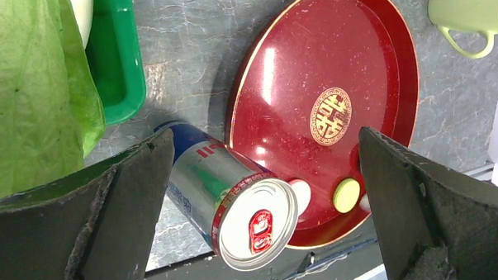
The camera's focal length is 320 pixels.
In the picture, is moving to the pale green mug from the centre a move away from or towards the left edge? away from
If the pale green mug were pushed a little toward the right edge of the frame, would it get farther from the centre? yes
